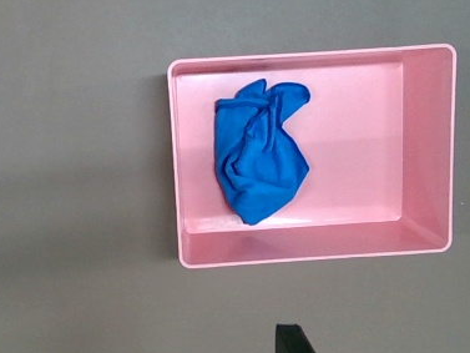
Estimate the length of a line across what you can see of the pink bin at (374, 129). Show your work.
Actual size: about 33.3 cm
Edges: (175, 164), (451, 148)
Size in the image = sqrt((451 - 175)^2 + (164 - 148)^2) = 276 px
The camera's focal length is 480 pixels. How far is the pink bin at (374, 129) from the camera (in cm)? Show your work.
Distance from the camera = focal length * actual size / size in the image = 480 * 33.3 / 276 = 57.9 cm
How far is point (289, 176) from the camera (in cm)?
62.5
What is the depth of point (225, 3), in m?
0.613
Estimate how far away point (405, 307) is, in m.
0.677
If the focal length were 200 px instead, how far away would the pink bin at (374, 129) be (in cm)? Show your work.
Distance from the camera = focal length * actual size / size in the image = 200 * 33.3 / 276 = 24.1 cm
